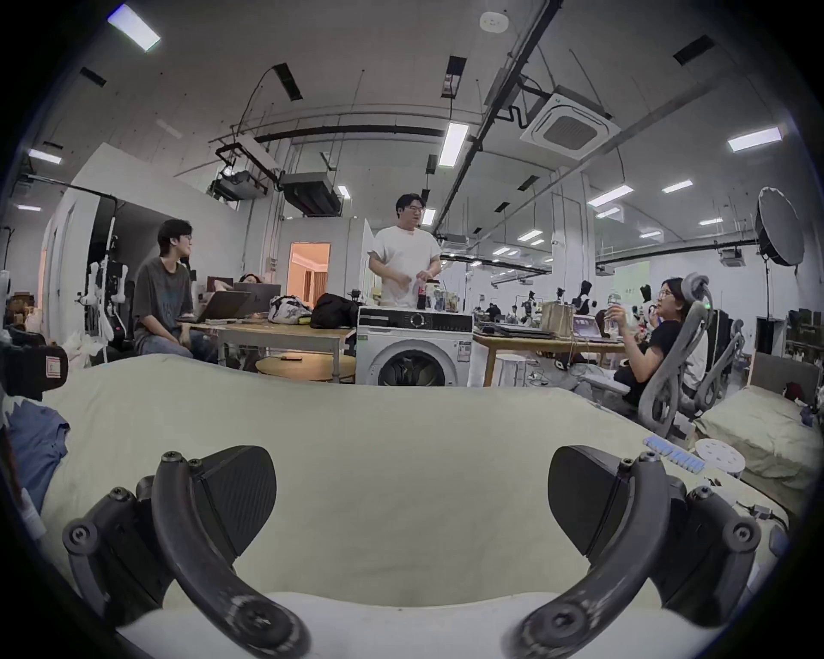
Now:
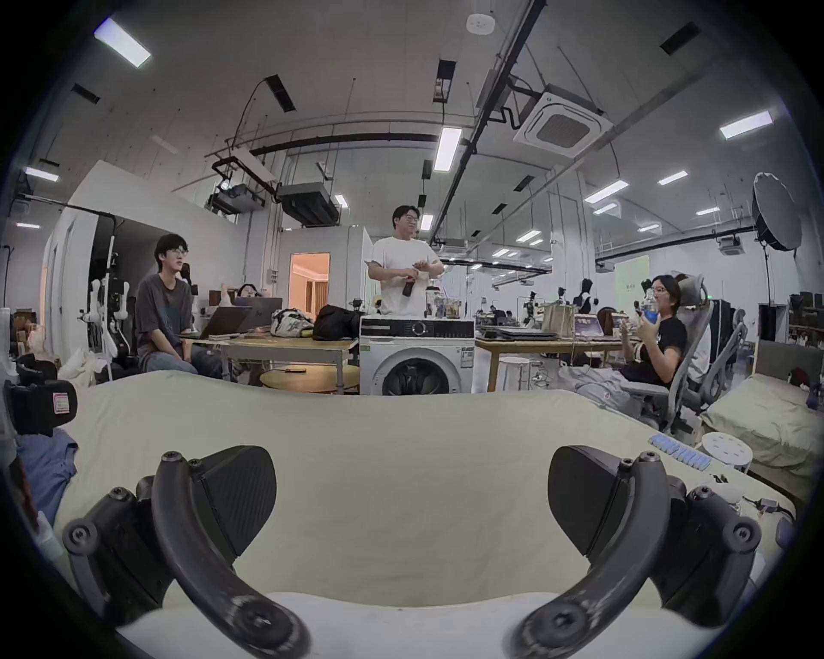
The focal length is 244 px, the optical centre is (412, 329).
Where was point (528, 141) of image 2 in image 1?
[535, 141]
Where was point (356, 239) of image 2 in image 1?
[357, 230]
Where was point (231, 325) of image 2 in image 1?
[229, 310]
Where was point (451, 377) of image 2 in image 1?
[447, 370]
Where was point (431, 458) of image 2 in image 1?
[427, 449]
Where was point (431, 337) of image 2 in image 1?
[430, 329]
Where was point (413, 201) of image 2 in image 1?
[417, 193]
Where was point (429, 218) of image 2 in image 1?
[431, 212]
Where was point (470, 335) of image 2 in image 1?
[468, 329]
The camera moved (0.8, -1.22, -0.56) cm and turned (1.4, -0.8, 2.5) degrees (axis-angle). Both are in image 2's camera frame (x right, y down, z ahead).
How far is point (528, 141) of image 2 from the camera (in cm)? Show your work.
Match in image 1: (535, 141)
Lens distortion: too large to triangulate
Depth by eye ≈ 238.4 cm
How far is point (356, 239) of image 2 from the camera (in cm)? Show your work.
Match in image 1: (357, 230)
Lens distortion: small
With the camera's turn undone = (357, 230) rotated by (-1.4, 0.8, -2.5) degrees = (357, 240)
Disparity in x = 357 - 356 = 1 px, too small to triangulate
Depth by eye ≈ 591.5 cm
